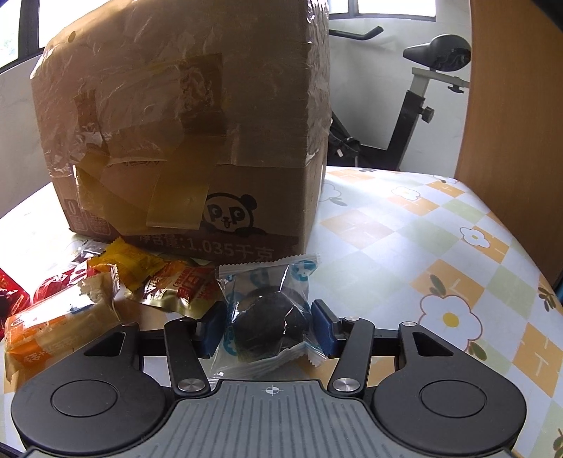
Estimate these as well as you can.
1. How far does the camera sit from the taped cardboard box near x=197, y=141, in millimeters? Answer in a sentence.
The taped cardboard box near x=197, y=141 has a depth from the camera of 157mm.
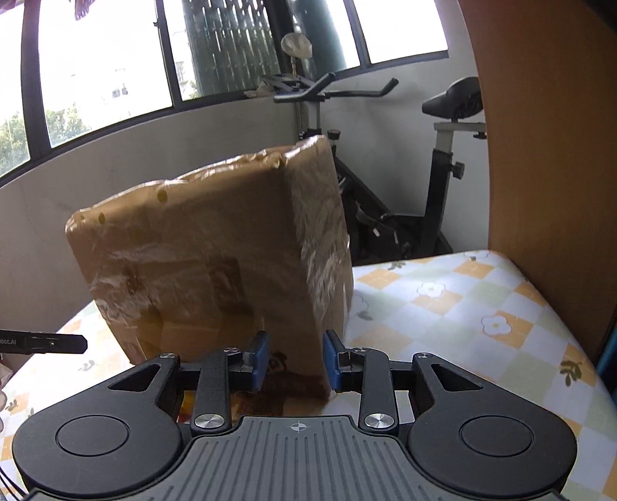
2. How far does the camera sit from the exercise bike near x=444, y=162, in millimeters? Answer in a sentence.
The exercise bike near x=444, y=162 has a depth from the camera of 794mm.
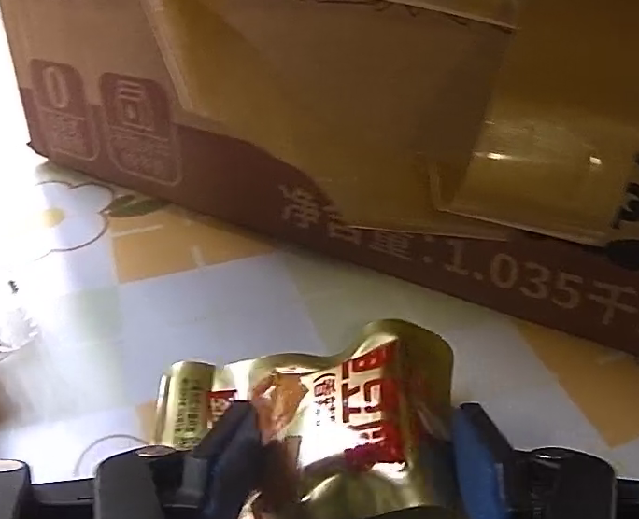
3. How far does the camera sit from the gold packet near x=333, y=430, in millimeters? Answer in a sentence.
The gold packet near x=333, y=430 has a depth from the camera of 134mm.
